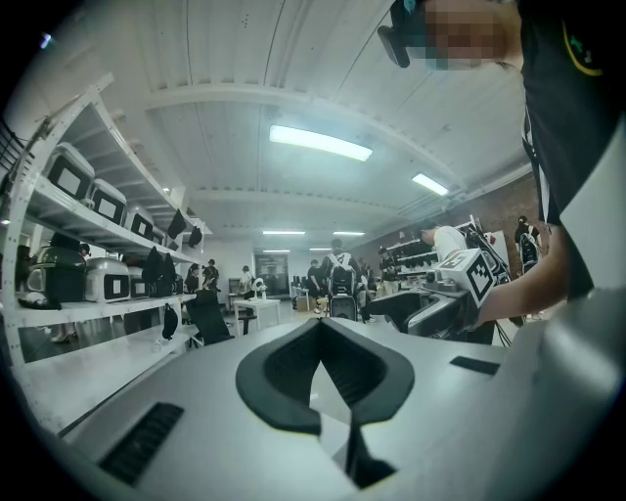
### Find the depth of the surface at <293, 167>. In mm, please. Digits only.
2190

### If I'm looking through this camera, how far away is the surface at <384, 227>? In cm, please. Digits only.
495.3

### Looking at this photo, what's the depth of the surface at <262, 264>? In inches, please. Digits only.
198.3

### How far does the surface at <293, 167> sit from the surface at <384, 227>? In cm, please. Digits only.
396.7

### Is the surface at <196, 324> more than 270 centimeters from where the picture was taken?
No

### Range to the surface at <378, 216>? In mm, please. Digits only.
4403

